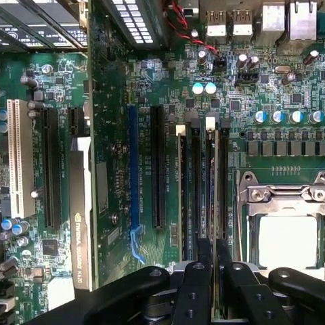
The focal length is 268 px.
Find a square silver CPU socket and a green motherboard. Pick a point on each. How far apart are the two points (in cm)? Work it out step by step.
Square silver CPU socket: at (288, 227), depth ≈ 19.6 cm
Green motherboard: at (280, 89), depth ≈ 19.7 cm
Offset across the image ≈ 10.3 cm
Depth offset = 19.7 − 19.6 = 0.1 cm
Straight-line distance = √(offset across the image² + depth offset²) = √(10.3² + 0.1²) = 10.3 cm
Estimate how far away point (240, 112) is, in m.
0.199
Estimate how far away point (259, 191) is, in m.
0.196
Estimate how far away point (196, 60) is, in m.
0.198
